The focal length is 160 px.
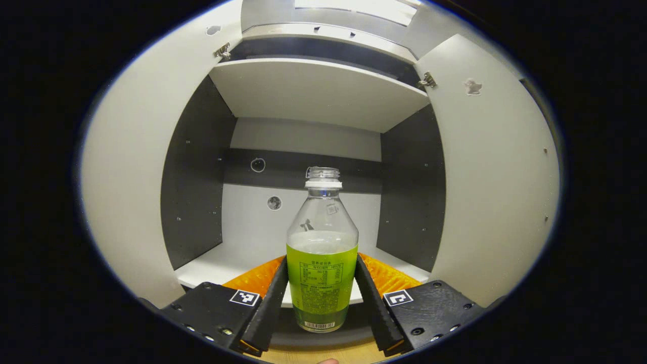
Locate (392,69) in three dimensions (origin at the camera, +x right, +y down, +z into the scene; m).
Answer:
(0.184, -0.369, 0.317)

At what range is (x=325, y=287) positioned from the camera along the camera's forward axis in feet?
0.32

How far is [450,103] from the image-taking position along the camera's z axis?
0.20 m

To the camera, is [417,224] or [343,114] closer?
[417,224]

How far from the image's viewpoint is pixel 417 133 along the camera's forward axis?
1.067 feet

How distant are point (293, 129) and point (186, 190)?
33.4cm

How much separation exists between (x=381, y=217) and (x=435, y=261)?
0.853ft

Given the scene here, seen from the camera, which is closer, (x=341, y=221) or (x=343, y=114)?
(x=341, y=221)

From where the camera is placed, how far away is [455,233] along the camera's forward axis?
0.20m

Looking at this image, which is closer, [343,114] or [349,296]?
[349,296]

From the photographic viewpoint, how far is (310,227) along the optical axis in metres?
0.11

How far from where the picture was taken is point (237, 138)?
402 millimetres

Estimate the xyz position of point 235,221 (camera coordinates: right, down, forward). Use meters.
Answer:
(-0.251, 0.114, 0.392)

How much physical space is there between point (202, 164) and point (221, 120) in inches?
5.28

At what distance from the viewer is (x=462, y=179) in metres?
0.20

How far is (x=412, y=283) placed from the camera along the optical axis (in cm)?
7.7

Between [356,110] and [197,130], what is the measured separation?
0.36 meters
